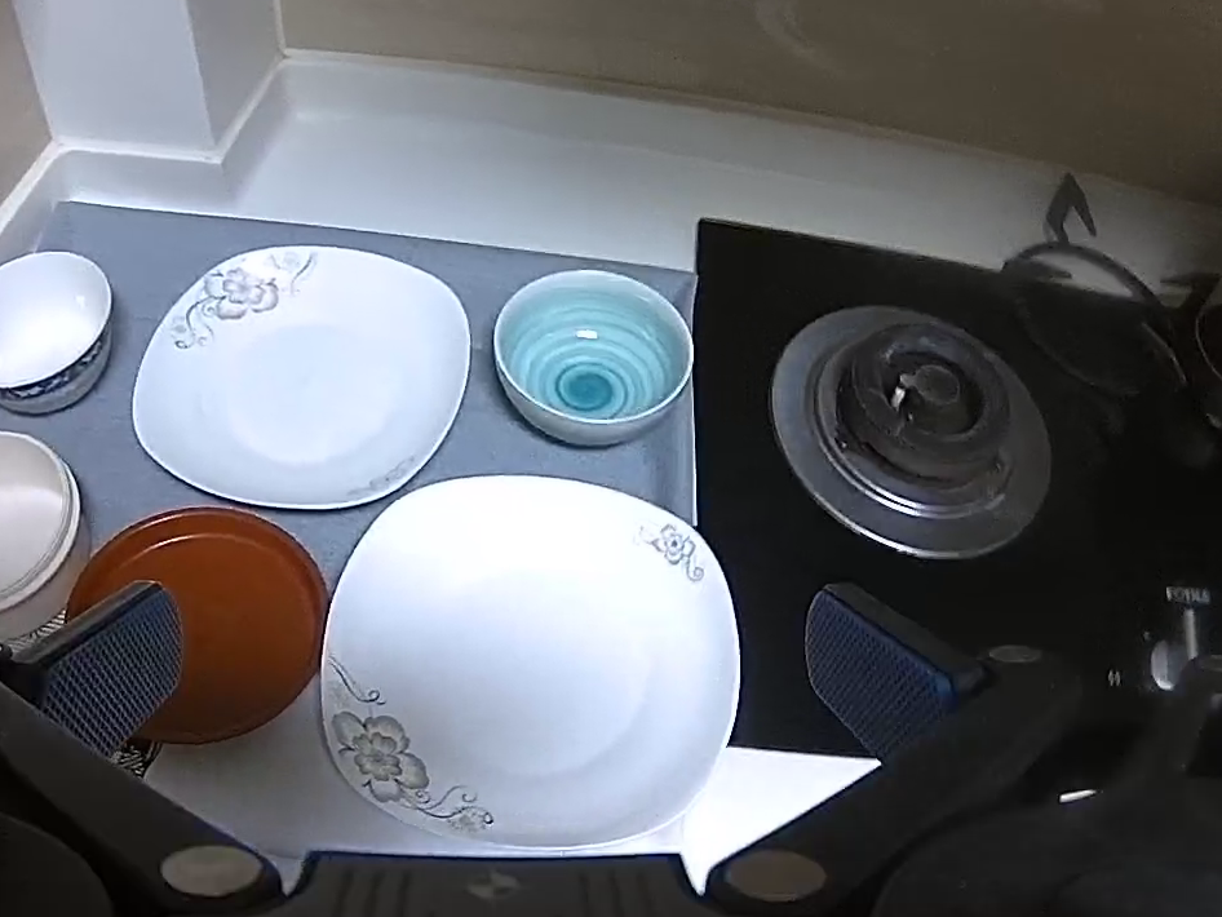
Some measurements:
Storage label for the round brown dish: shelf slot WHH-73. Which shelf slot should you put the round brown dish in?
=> The round brown dish should go in shelf slot WHH-73.
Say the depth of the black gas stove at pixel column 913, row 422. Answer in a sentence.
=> From where the picture was taken, the black gas stove at pixel column 913, row 422 is about 56.2 centimetres away.
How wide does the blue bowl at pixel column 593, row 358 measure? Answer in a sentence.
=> In reality, the blue bowl at pixel column 593, row 358 is 12.3 centimetres wide.
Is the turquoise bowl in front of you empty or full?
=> The turquoise bowl is empty.
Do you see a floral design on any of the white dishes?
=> Yes, there are white dishes with a floral design.
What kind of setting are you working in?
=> A kitchen countertop
